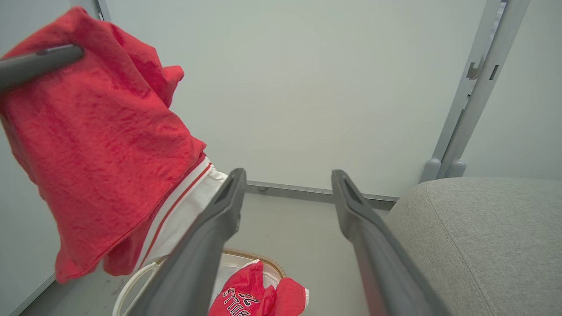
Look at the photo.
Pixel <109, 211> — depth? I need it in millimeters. 175
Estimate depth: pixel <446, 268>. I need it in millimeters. 258
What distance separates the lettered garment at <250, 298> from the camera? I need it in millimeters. 379
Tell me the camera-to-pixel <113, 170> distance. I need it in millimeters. 178
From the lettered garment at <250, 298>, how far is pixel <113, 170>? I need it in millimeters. 325
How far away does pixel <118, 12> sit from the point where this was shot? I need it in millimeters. 560
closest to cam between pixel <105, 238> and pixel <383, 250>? pixel <383, 250>
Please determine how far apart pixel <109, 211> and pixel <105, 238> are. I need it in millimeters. 23
